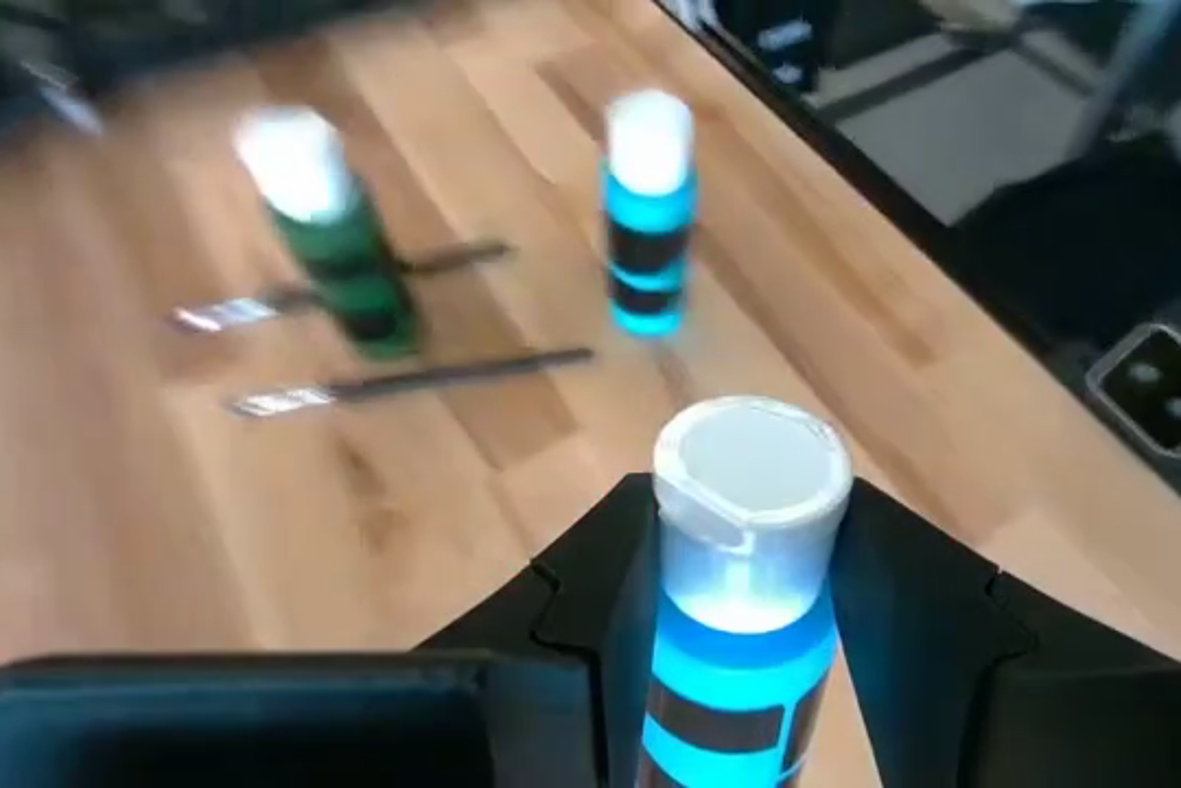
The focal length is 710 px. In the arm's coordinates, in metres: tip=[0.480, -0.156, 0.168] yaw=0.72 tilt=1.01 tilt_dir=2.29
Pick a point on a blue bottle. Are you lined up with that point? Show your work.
Blue bottle: at (731, 572)
Spot straight below the gripper: (748, 523)
Gap right in the picture ≈ -0.004 m
Gap up in the picture ≈ -0.012 m
Picture right, in the arm's axes = (cos(yaw), sin(yaw)) = (cos(0.72), sin(0.72)) = (0.752, 0.659)
Picture up, in the arm's axes = (-sin(yaw), cos(yaw)) = (-0.659, 0.752)
Move = gap right × picture right + gap up × picture up = -0.004 × (0.752, 0.659) + (-0.012) × (-0.659, 0.752) = (0.005, -0.012) m
Goal = tip + move = (0.480, -0.156) + (0.005, -0.012) = (0.485, -0.168) m
Distance to move = √(0.005² + (-0.012)²) = 0.013 m
Lined up (within 0.02 m)? 0.013 < 0.02, so yes
